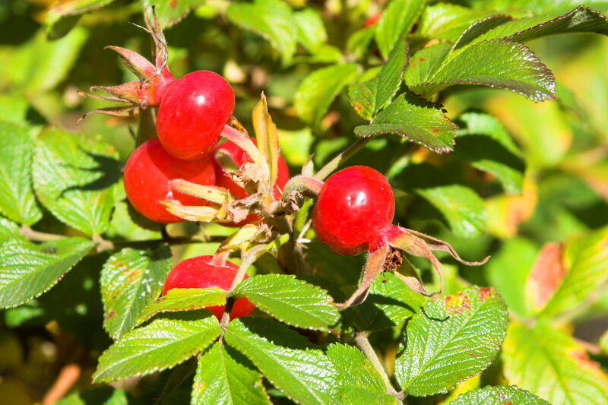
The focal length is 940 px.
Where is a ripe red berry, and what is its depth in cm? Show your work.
Pixel: (208, 280)
Edges: (175, 266), (254, 307)
Size in pixels = sqrt((254 - 175)^2 + (307 - 266)^2) = 89 px
Physical size: about 2.3 cm
Depth = focal length * physical size / size in pixels = 940 * 2.3 / 89 = 24.3 cm
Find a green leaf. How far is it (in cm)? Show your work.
Pixel: (482, 70)
Edges: (410, 68), (551, 73)
Size in pixels = sqrt((551 - 410)^2 + (73 - 68)^2) = 141 px
Physical size: about 3.5 cm
Depth = focal length * physical size / size in pixels = 940 * 3.5 / 141 = 23.3 cm
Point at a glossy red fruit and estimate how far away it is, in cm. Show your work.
Pixel: (159, 178)
Edges: (125, 184), (214, 174)
Size in pixels = sqrt((214 - 125)^2 + (184 - 174)^2) = 90 px
Physical size: about 2.5 cm
Depth = focal length * physical size / size in pixels = 940 * 2.5 / 90 = 26.1 cm
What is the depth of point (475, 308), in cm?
25.8
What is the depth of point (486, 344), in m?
0.249
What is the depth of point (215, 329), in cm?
23.6
